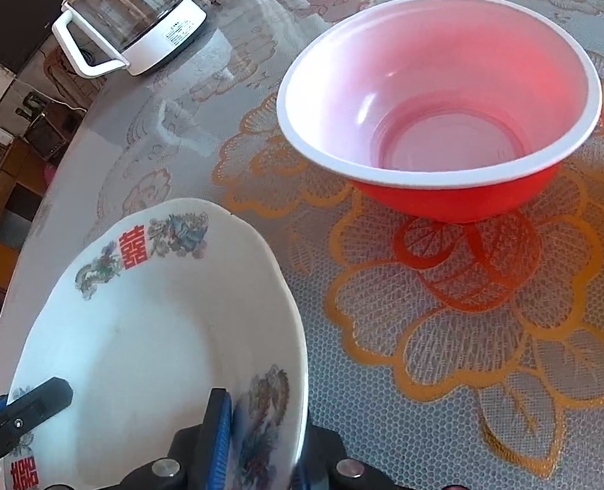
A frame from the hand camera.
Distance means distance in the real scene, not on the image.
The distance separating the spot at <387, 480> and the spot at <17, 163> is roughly 295.3cm.
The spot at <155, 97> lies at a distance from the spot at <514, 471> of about 42.9cm.
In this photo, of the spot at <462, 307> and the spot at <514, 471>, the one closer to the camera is the spot at <514, 471>.
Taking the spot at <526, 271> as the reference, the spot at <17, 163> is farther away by 189.4cm.
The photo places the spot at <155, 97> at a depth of 35.6cm.
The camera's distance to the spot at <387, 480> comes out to 6.7cm.
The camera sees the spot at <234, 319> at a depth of 13.3cm.
